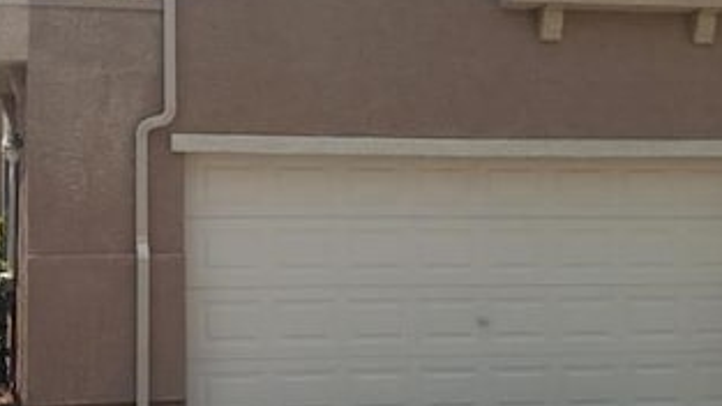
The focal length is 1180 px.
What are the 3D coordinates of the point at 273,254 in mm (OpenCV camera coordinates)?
(-663, 391, 8932)

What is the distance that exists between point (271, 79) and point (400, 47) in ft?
3.46

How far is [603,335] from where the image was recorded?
976cm

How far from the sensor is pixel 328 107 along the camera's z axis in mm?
8859

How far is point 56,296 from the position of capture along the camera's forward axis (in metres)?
8.18

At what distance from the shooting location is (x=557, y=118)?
31.1 feet

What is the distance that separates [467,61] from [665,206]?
6.99ft

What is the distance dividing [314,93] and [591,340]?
3015 mm

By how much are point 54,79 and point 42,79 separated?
0.27 ft

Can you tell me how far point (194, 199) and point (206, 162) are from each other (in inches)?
11.3

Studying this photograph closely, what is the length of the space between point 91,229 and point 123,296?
529 mm

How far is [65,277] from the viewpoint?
8.20m

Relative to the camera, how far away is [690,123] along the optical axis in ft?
32.3

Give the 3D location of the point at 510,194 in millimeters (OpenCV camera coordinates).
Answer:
(1180, -71, 9579)

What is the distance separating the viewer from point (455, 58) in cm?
919

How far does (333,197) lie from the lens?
9.10 metres

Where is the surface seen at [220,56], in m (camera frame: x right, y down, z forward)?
(-1.03, -1.08, 8.59)

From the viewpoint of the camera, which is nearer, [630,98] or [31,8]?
[31,8]

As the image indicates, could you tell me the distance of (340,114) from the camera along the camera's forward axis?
29.2ft

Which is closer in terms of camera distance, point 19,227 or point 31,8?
point 31,8
